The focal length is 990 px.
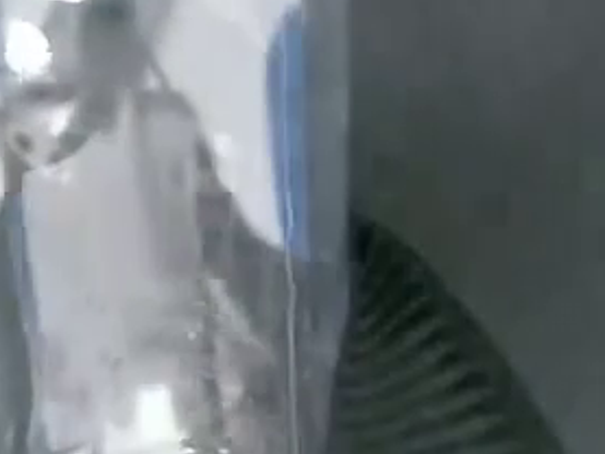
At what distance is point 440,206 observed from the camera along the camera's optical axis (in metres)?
0.130

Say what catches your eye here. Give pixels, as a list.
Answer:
- clear uncapped bottle [123, 145]

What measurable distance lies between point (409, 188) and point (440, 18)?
2.2 cm

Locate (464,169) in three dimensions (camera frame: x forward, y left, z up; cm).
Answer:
(12.7, -2.0, 0.7)

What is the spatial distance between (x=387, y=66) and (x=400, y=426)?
0.042 meters

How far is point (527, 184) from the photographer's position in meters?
0.130

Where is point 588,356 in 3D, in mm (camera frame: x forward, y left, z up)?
(148, -39, -18)

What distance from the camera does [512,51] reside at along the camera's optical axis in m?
0.120

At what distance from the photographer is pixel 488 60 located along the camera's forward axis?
120mm

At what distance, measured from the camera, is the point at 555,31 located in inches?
4.71

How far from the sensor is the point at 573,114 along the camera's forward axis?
0.413ft

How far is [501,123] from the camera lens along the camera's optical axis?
0.125m

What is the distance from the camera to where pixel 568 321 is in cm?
14.4
